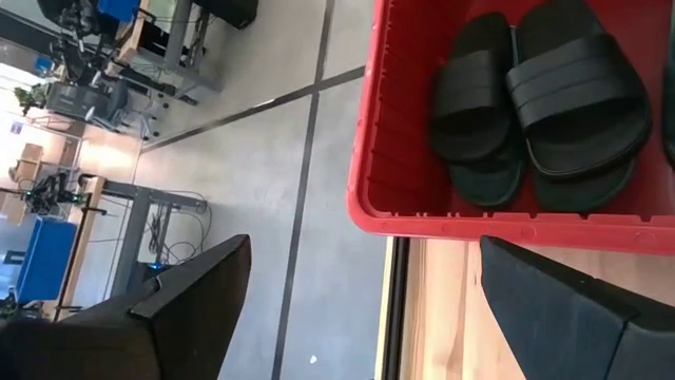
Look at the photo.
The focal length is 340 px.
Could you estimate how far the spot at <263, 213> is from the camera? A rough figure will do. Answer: 2.36 meters
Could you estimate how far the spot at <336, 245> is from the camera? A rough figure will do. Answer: 1.82 meters
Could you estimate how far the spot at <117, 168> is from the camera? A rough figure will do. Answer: 4.86 meters
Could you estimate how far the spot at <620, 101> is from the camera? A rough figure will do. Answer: 0.30 meters
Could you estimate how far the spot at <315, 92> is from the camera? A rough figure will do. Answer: 2.25 meters
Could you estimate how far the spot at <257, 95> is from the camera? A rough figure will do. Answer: 2.79 meters
